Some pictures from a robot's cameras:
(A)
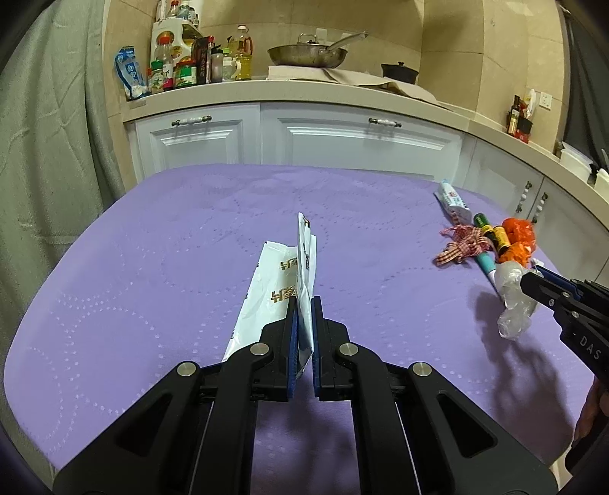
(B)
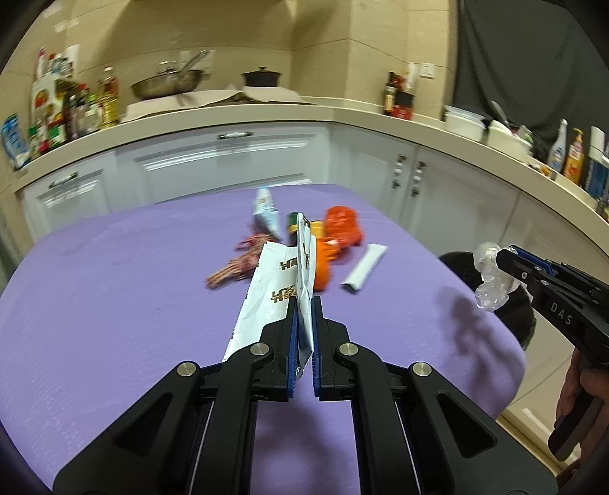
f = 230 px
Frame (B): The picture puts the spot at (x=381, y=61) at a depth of 34.6 inches.
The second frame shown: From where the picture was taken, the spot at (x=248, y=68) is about 39.4 inches away.
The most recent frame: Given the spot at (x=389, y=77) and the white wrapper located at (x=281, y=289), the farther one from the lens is the spot at (x=389, y=77).
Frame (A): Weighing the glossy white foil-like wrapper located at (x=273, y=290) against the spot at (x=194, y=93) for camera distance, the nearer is the glossy white foil-like wrapper located at (x=273, y=290).
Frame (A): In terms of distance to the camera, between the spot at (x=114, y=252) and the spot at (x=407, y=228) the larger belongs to the spot at (x=407, y=228).
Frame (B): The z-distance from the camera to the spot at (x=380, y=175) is 30.4 inches.
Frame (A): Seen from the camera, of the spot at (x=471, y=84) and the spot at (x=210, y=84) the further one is the spot at (x=471, y=84).
